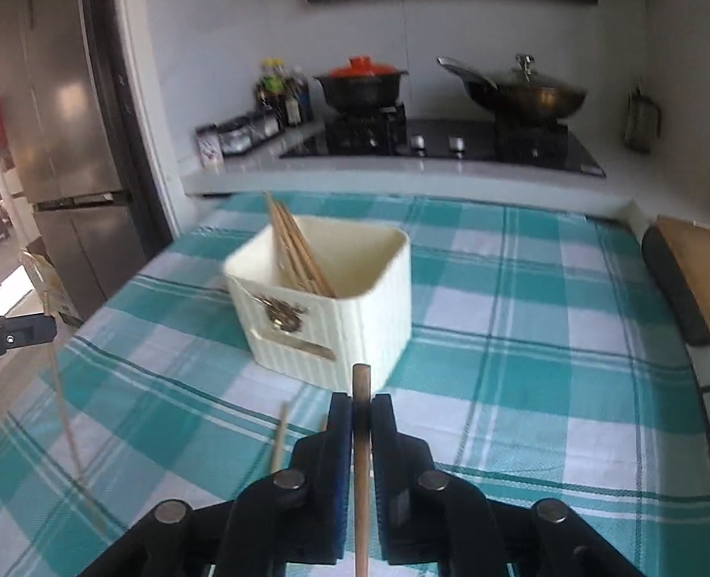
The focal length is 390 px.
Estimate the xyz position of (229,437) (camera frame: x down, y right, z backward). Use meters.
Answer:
(0.146, -0.125, -0.346)

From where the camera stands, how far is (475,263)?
1.790 feet

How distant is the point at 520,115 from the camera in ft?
2.449

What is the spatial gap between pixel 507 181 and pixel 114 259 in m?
1.191

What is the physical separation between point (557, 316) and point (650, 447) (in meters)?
0.208

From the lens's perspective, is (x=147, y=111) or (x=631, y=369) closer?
(x=631, y=369)

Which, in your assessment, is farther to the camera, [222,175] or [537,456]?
[222,175]

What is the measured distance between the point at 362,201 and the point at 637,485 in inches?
25.86

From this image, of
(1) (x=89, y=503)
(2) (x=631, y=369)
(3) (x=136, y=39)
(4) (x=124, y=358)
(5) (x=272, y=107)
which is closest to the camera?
(1) (x=89, y=503)

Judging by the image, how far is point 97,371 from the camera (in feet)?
1.421

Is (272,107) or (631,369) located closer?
(631,369)

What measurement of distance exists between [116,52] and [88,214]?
599mm

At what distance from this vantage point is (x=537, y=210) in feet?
2.155

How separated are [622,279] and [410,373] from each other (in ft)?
1.197

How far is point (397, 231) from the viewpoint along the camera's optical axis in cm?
38.6

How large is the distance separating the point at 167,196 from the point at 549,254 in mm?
862

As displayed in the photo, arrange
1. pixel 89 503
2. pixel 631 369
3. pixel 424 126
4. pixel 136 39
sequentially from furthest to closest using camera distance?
pixel 424 126
pixel 136 39
pixel 631 369
pixel 89 503

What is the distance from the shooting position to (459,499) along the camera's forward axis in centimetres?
6.4

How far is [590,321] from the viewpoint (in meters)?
0.415

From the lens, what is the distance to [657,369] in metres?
0.335

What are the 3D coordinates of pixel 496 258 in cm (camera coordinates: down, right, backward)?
(-4.6, 21.2, -54.9)

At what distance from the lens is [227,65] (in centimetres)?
97.5

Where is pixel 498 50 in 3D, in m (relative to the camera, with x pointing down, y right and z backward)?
(-0.735, 0.436, -0.958)
